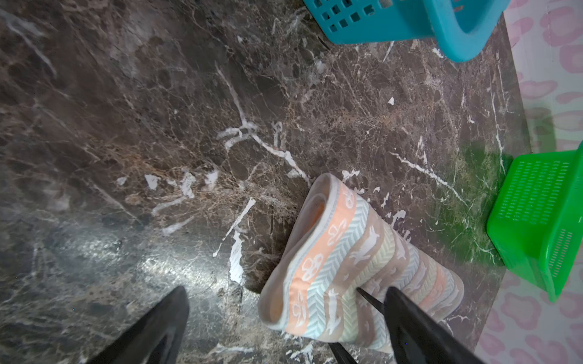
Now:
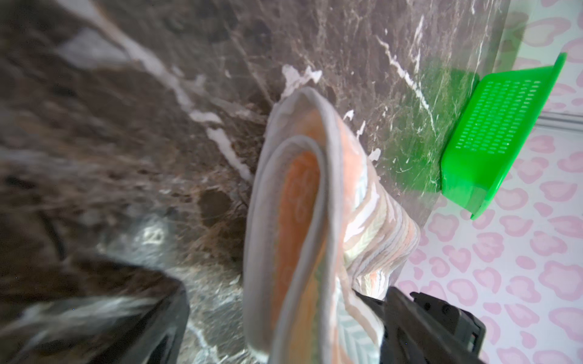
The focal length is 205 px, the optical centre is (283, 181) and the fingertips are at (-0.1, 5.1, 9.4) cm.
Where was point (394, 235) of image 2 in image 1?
[412, 273]
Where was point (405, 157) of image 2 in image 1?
[433, 220]
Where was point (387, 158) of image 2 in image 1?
[414, 218]
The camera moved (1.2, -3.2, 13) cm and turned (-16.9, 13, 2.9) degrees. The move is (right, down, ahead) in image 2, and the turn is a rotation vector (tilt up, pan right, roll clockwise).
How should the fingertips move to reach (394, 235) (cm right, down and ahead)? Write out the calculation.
Match in image 1: (412, 273)
Lens distortion: small, but non-square pixels can throw off triangulation
Estimated depth ≈ 21.5 cm
Right of the camera ≈ 11.8 cm
Down from the camera ≈ 5.3 cm
From the fingertips = (right, down, depth) − fingertips = (11.8, 5.3, 21.5) − (-0.1, 5.1, 9.4) = (11.9, 0.2, 12.1) cm
Would the fingertips close on that exact spot? no
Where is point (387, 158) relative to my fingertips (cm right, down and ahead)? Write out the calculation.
Match in image 1: (414, 218)
Lens distortion: small
With the camera's turn undone = (414, 218) rotated by (16.9, -13, -2.9) degrees = (355, 151)
Shift in x = 355 − 387 = -32 px
Pixels from centre = 355 − 283 = 72 px
Depth = (focal length × move right − pixels from centre × move ahead) / shift = (205 × 1.2 − 72 × 13) / (-32) = (246 − 936) / (-32) = -690 / (-32) = 21.6 cm
Right of the camera ≈ 11.1 cm
Down from the camera ≈ -2.3 cm
From the fingertips = (right, down, depth) − fingertips = (11.1, -2.3, 21.6) − (-0.1, 5.1, 9.4) = (11.2, -7.4, 12.2) cm
Would the fingertips close on that exact spot? no
